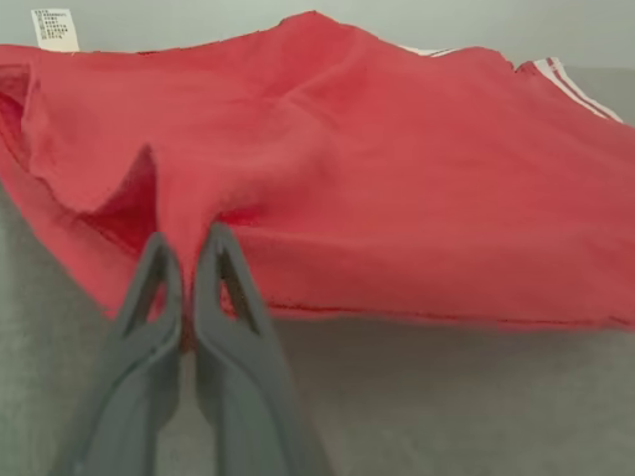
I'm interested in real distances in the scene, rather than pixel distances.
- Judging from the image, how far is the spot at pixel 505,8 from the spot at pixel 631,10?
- 196 millimeters
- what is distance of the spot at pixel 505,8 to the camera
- 688 millimeters
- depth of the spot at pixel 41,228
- 213 millimeters
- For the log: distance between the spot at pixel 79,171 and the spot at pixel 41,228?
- 34 millimeters
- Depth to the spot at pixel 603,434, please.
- 232 millimeters
